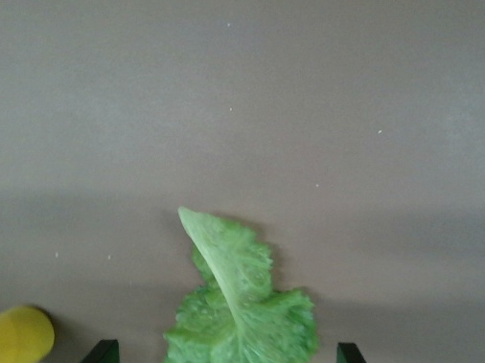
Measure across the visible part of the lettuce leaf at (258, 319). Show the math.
Actual span ≈ 10.3 cm
Opposite edges: (177, 310), (314, 326)
Span in the image = √((314 − 177)² + (326 − 310)²) = 138 px
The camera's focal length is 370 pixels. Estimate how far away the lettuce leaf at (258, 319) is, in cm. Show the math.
Distance = focal length × actual span ÷ span in the image = 370 × 10.3 ÷ 138 = 27.6 cm
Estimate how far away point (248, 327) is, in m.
0.256
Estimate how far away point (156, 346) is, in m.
0.291
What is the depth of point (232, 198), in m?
0.267
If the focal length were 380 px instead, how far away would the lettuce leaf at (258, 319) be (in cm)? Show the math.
Distance = focal length × actual span ÷ span in the image = 380 × 10.3 ÷ 138 = 28.4 cm
